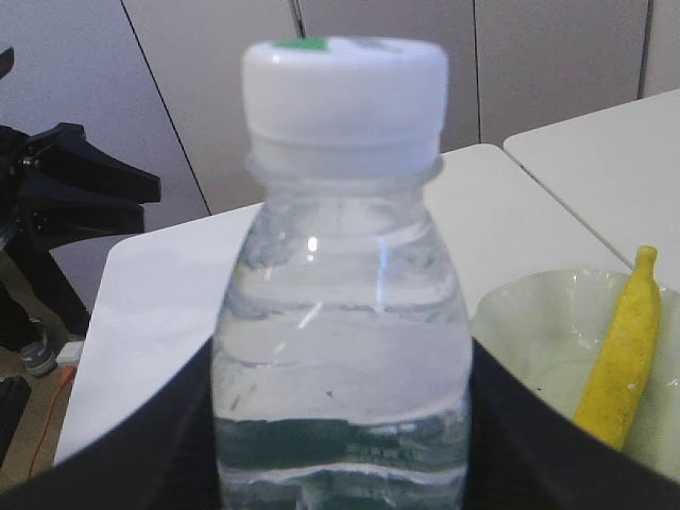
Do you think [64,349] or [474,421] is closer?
[474,421]

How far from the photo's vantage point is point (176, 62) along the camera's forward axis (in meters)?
1.21

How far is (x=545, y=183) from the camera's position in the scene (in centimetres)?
71.5

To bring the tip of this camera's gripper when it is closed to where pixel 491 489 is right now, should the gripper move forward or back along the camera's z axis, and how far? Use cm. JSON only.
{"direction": "back", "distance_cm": 3.9}

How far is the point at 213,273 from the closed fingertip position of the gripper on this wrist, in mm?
588

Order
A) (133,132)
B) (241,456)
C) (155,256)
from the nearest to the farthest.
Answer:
(241,456), (155,256), (133,132)

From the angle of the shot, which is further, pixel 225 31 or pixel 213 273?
pixel 225 31

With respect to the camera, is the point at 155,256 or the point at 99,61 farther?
the point at 99,61

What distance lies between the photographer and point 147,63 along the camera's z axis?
119.7cm

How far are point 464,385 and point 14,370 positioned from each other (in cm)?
201.6

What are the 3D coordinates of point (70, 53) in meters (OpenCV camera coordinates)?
(-0.603, -0.401, 1.166)

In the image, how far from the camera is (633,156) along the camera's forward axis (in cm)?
72.6

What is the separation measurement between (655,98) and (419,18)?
573 millimetres

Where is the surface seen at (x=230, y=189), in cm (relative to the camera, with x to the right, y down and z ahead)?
(-30.3, -12.0, 140.5)

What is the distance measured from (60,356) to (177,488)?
180.9 cm

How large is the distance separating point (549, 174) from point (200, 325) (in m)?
0.51

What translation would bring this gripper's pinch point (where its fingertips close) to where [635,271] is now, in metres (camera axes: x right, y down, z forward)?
(0.249, 0.006, 0.323)

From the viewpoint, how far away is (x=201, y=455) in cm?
8.6

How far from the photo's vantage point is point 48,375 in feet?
5.60

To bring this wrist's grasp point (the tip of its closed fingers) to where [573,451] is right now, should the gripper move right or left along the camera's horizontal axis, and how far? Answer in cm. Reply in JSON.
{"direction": "right", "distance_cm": 3.2}

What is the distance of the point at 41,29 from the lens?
112.9 centimetres

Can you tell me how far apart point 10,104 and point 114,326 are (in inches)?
33.20

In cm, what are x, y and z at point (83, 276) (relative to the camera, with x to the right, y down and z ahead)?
(-72.2, 11.9, 146.4)

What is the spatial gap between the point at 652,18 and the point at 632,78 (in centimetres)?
15.2

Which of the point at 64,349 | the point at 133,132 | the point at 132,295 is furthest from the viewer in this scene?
the point at 64,349

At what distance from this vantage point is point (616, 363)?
16.62 inches

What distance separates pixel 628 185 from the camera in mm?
677
